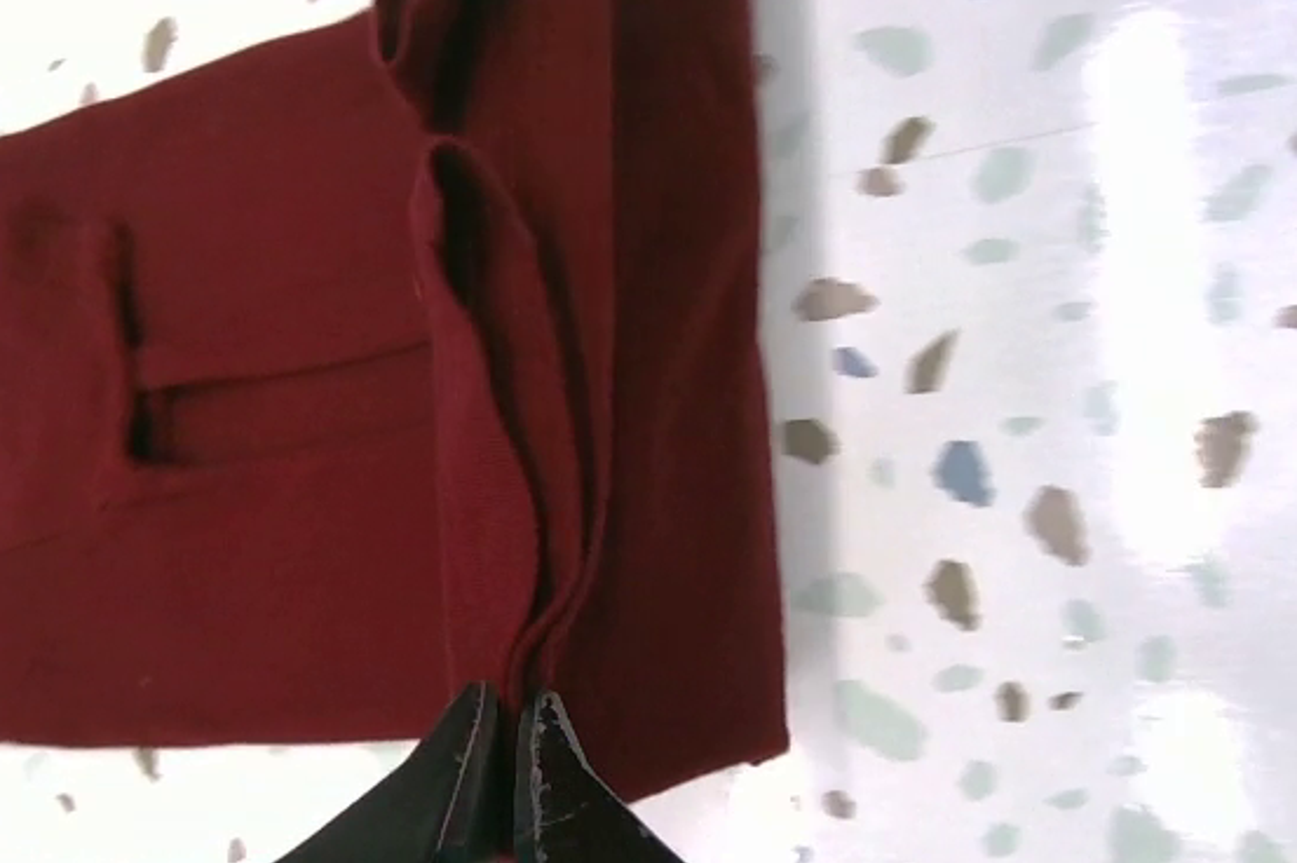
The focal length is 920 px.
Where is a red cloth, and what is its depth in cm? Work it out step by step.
Pixel: (184, 456)
Edges: (290, 38), (290, 742)
Size in pixels = 742 - 38 = 704 px
Actual size ~ 24.3 cm
Distance = focal length * actual size / size in pixels = 920 * 24.3 / 704 = 31.8 cm
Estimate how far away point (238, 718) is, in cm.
32.3
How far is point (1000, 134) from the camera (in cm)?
23.8
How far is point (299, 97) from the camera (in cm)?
31.1
